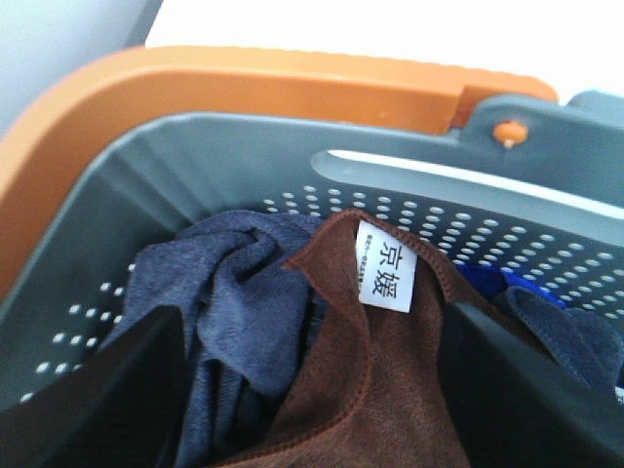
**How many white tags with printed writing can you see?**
There is one white tag with printed writing.

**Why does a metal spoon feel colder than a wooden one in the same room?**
Metal conducts heat away from your hand faster than wood does, so it feels colder even at the same temperature.

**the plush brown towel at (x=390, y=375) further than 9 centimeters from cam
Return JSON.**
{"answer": true}

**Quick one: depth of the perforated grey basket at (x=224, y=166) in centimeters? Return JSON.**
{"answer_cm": 19}

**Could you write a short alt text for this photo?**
Brown and dark blue fabrics lie in a grey perforated basket with an orange rim, with two dark blurry gripper fingers in front.

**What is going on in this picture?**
Two dark, blurry gripper fingers are positioned over a brown cloth that lies with dark blue fabric in a grey basket full of small holes.

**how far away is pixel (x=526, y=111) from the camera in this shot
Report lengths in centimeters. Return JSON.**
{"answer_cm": 12}

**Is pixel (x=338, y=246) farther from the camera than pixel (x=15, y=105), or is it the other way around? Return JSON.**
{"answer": "pixel (x=15, y=105)"}

